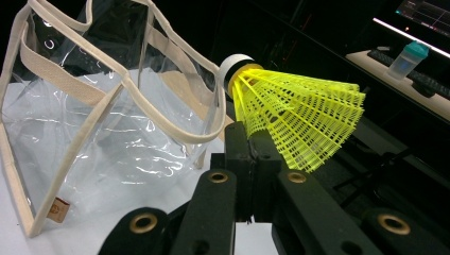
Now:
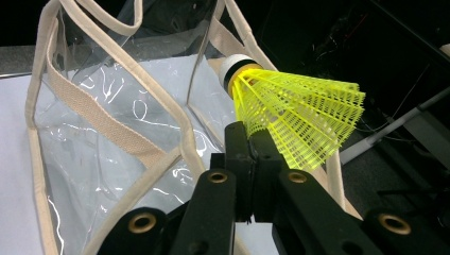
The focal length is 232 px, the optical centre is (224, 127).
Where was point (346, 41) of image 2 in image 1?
[285, 64]
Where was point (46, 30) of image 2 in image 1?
[17, 31]
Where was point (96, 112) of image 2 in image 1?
[60, 76]
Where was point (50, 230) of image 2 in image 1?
[20, 191]
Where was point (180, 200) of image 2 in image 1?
[136, 168]
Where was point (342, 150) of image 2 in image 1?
hidden
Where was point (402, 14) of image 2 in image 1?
[320, 37]
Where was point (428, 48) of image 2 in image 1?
[334, 55]
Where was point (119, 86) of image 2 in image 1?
hidden
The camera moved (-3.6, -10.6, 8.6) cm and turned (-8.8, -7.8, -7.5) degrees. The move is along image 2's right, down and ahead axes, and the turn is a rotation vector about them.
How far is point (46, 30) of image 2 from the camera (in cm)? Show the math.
Match in image 1: (17, 31)
Lens distortion: small
Corrected for the turn = (17, 31) rotated by (8.8, 7.8, 7.5) degrees = (69, -26)
Parallax in y = -26 - 30 = -56 px
Pixels from centre = -26 - 127 = -153 px
Depth = (focal length * move down - pixels from centre * move ahead) / parallax = (232 * (-10.6) - (-153) * 8.6) / (-56) = (-2459.2 - (-1315.8)) / (-56) = -1143.4 / (-56) = 20.4 cm
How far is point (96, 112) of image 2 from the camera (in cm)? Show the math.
Match in image 1: (60, 76)
Lens distortion: small
Corrected for the turn = (60, 76) rotated by (8.8, 7.8, 7.5) degrees = (106, 24)
Parallax in y = 24 - 112 = -88 px
Pixels from centre = 24 - 127 = -103 px
Depth = (focal length * move down - pixels from centre * move ahead) / parallax = (232 * (-10.6) - (-103) * 8.6) / (-88) = (-2459.2 - (-885.8)) / (-88) = -1573.4 / (-88) = 17.9 cm
